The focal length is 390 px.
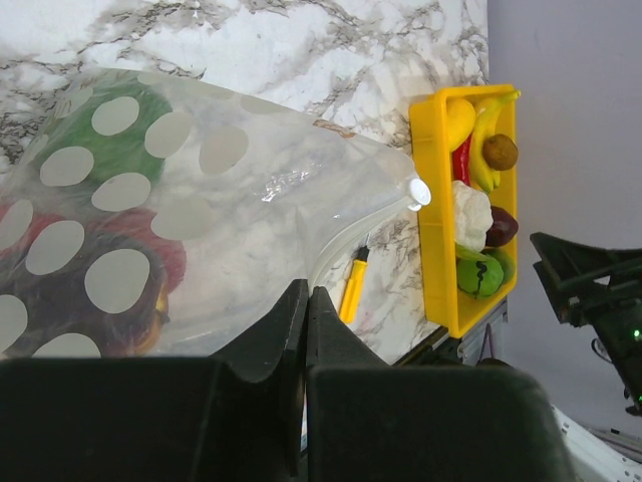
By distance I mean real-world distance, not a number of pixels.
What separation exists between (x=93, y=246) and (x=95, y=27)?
0.637ft

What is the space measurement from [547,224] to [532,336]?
260 millimetres

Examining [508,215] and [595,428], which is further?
[595,428]

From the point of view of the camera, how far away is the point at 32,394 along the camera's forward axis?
0.03m

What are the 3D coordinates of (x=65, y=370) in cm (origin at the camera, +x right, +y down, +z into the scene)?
(-2.2, 1.1, 3.3)

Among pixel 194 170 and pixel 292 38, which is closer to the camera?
pixel 194 170

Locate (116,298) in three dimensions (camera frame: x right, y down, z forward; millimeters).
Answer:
(-95, 24, 180)

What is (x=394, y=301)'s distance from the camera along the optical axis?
0.59 m

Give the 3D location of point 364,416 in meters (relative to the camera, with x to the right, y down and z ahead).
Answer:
(0.003, 0.014, 0.031)

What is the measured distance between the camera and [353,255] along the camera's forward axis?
0.51 meters

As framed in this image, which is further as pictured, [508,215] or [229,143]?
[508,215]

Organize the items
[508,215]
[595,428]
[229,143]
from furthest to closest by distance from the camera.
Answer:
[595,428]
[508,215]
[229,143]

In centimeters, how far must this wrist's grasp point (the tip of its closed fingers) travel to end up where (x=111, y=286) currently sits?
9.8

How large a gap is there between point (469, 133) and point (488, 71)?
21.0cm

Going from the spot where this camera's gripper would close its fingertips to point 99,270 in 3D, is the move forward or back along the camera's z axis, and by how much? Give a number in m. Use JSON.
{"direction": "forward", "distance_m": 0.036}

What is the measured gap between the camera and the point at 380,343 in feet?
1.89

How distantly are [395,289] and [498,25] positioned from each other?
1.767ft

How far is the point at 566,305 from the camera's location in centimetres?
45.6

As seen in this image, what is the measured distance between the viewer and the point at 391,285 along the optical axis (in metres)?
0.58

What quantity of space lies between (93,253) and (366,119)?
391 mm

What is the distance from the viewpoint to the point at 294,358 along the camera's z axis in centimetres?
8.0

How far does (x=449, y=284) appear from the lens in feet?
1.93

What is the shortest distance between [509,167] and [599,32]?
250 mm

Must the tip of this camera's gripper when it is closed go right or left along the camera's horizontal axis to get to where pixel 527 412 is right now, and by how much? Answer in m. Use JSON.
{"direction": "right", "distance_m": 0.023}

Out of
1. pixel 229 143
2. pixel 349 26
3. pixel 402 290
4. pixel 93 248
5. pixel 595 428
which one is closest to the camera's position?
pixel 93 248

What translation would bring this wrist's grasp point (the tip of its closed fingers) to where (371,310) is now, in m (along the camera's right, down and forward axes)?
(0.074, 0.072, 0.404)

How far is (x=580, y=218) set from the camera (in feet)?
2.38
